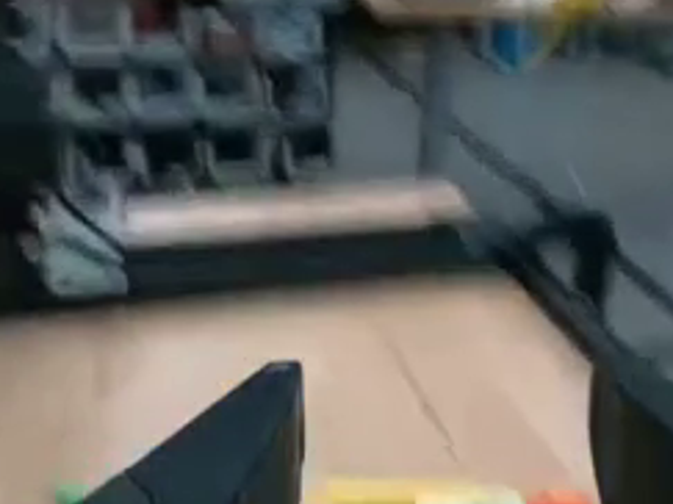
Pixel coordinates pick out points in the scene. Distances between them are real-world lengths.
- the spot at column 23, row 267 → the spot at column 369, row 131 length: 275.9 cm
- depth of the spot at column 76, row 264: 61.1 cm
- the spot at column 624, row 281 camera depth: 254.9 cm
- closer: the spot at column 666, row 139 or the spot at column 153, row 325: The spot at column 153, row 325
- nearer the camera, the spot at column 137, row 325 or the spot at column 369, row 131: The spot at column 137, row 325
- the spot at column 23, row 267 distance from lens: 58.5 cm
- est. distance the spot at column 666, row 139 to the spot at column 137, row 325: 341.4 cm
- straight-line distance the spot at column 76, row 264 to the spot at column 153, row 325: 7.2 cm
